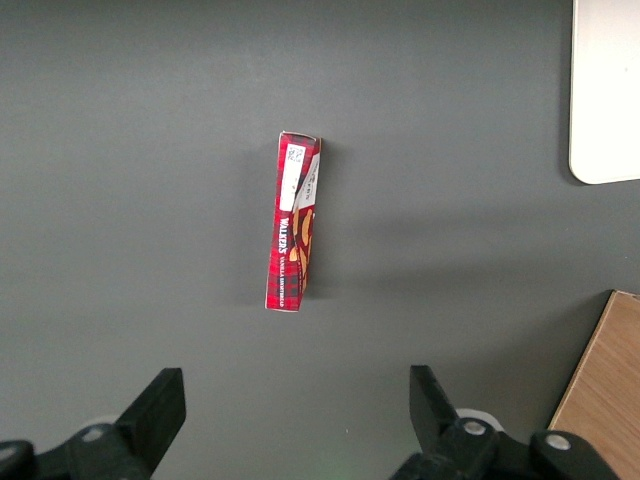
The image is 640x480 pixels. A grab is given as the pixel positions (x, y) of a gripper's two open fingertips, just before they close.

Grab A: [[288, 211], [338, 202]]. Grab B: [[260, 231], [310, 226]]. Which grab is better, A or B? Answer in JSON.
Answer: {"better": "B", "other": "finger_hits_object"}

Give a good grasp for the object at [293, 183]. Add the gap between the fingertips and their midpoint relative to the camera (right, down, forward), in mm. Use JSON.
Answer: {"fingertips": [[257, 234], [316, 236]], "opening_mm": 74, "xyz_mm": [-44, -12, 479]}

